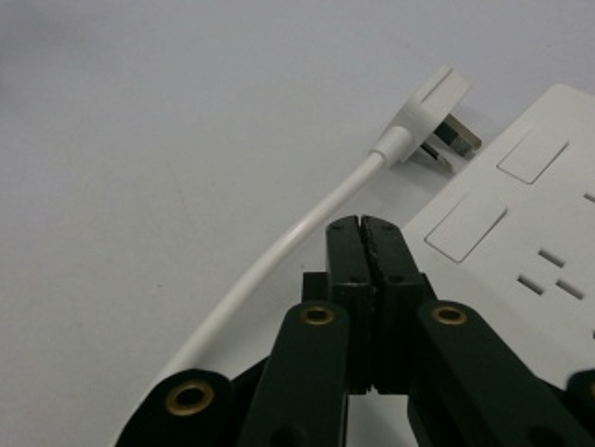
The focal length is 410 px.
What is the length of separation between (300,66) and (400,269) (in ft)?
0.624

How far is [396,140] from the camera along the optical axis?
160 mm

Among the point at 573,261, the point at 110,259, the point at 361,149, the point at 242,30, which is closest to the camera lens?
the point at 573,261

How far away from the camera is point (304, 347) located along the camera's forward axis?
63 millimetres

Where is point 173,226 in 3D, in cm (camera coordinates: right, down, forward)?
(-5.3, 0.1, 17.7)

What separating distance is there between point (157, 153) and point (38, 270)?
7.4 cm

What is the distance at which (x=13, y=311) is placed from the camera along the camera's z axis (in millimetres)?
162

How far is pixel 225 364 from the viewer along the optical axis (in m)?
0.138

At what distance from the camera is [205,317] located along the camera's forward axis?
0.492ft

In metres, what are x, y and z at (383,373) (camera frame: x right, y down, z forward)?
(0.017, 0.029, 0.076)

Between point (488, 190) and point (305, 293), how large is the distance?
88 mm

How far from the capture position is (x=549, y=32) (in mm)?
231

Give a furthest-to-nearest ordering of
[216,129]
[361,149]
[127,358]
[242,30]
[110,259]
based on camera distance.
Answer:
[242,30]
[216,129]
[361,149]
[110,259]
[127,358]

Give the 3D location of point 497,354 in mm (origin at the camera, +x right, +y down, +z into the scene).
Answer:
(30, 20, 58)

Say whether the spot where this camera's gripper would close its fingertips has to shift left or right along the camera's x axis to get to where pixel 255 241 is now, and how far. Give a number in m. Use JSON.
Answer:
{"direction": "left", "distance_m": 0.033}

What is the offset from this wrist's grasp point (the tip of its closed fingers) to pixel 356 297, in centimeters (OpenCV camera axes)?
(-0.5, 0.7, -3.6)

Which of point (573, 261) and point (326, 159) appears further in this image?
point (326, 159)

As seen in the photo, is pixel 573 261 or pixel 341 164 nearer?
pixel 573 261

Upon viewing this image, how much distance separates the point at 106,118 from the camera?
0.230 metres

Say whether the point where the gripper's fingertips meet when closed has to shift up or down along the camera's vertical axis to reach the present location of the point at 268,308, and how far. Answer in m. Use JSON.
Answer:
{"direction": "down", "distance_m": 0.024}

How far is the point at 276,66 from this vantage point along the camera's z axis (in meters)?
0.241

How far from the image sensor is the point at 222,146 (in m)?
0.205

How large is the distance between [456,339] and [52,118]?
250mm

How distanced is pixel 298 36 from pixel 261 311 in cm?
18.9

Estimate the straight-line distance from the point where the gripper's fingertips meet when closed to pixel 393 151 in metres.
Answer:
0.063

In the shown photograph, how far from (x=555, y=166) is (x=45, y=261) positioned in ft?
0.671

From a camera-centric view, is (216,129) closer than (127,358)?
No
